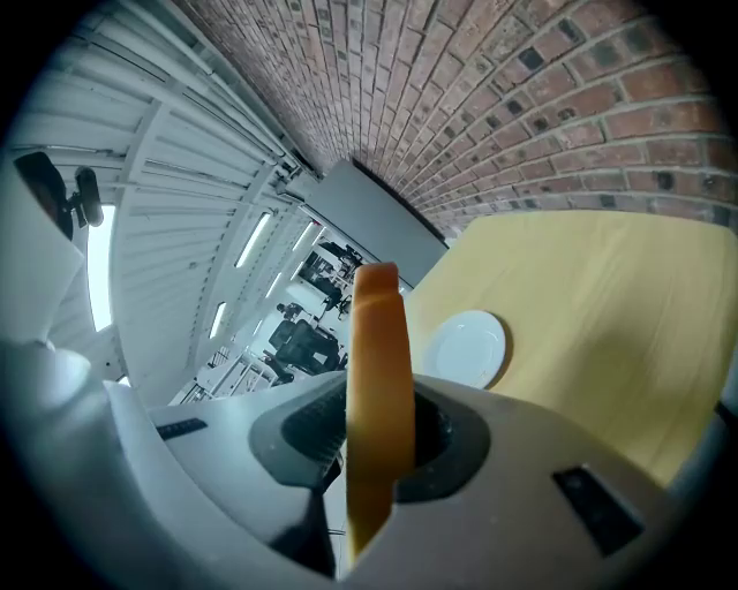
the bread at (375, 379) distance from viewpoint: 0.2 feet.
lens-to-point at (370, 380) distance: 0.2 feet.
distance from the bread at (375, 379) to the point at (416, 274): 5.3 feet.
